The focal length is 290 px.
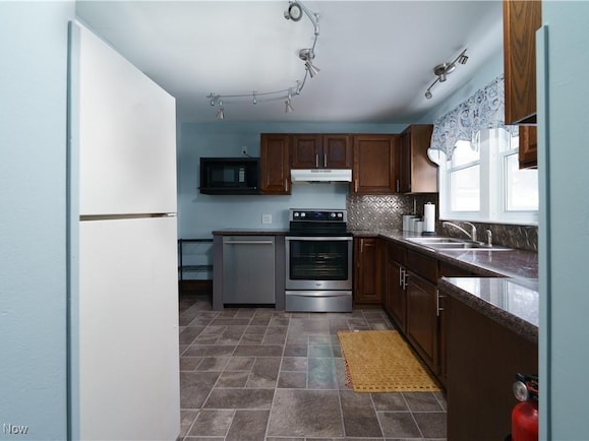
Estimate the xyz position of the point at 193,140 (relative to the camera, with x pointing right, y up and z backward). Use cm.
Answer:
(-147, 116, -424)

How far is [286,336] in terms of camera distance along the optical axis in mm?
2776

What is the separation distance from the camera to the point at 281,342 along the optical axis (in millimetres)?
2639

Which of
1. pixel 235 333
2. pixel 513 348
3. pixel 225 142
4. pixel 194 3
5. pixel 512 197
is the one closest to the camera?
pixel 513 348

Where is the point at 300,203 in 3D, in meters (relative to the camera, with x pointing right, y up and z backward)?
(0.09, 0.24, -4.16)

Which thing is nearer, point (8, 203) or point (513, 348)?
point (8, 203)

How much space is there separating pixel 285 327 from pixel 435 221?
212 cm

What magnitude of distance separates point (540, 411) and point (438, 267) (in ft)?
4.79

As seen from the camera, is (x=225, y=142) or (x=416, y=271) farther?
(x=225, y=142)

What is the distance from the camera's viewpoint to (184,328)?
2.98 meters

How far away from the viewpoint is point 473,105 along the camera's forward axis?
7.97 ft

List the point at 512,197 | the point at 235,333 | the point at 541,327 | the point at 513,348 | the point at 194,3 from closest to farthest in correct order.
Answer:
the point at 541,327
the point at 513,348
the point at 194,3
the point at 512,197
the point at 235,333

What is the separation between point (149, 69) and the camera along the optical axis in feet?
8.51

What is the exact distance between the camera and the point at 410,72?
2.63 metres

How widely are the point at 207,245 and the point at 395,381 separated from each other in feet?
10.2

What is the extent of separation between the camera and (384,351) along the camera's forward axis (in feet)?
8.01

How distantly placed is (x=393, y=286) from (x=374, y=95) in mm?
2047

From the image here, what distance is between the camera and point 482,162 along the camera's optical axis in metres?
2.58

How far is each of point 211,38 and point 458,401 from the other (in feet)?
8.37

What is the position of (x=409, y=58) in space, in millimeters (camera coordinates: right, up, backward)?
(942, 1330, -2378)

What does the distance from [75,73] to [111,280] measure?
60 centimetres

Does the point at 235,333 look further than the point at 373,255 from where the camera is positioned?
No

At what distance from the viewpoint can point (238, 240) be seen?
3.54 m
